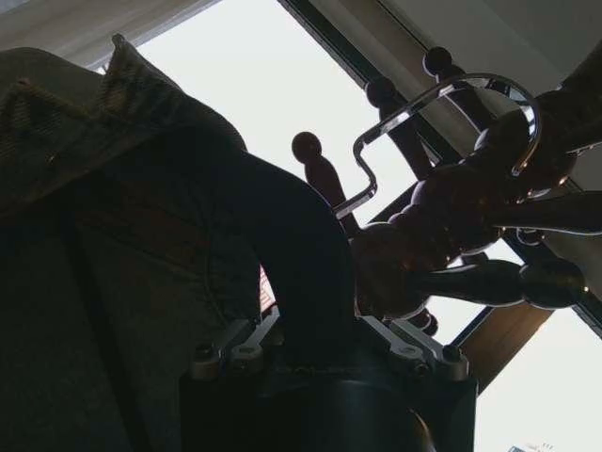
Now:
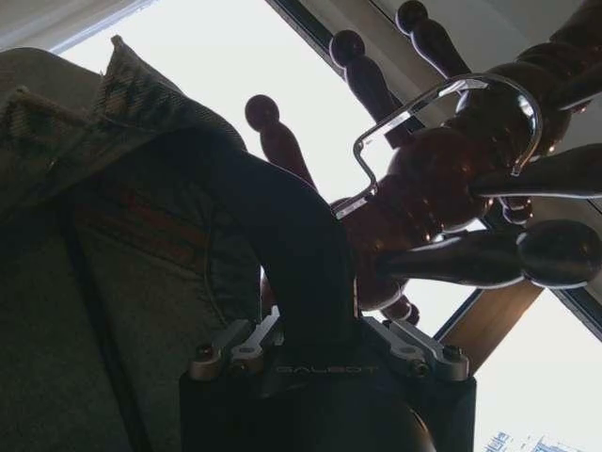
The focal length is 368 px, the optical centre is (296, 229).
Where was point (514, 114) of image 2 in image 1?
[526, 152]
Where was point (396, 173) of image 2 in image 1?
[421, 204]
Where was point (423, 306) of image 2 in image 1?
[439, 315]
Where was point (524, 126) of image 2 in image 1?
[535, 166]
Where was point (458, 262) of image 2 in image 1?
[474, 286]
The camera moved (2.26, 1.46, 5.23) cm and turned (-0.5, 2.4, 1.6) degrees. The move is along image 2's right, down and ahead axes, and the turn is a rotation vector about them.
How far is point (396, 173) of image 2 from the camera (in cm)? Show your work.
Match in image 1: (421, 204)
Lens distortion: small
Corrected for the turn = (421, 204) rotated by (0.5, -2.4, -1.6) degrees = (403, 198)
Shift in y = 198 − 173 = 25 px
Pixels from centre = 198 − 229 = -31 px
Depth = (focal length × move down − pixels from centre × move ahead) ÷ shift = (368 × 1.46 − (-31) × 5.23) ÷ 25 = (537.28 − (-162.13)) ÷ 25 = 699.41 ÷ 25 = 28.0 cm
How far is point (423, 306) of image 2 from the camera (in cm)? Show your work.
Match in image 1: (439, 315)
Lens distortion: small
Corrected for the turn = (439, 315) rotated by (0.5, -2.4, -1.6) degrees = (424, 307)
Shift in x = 424 − 423 = 1 px, too small to triangulate
Estimated depth ≈ 138.8 cm
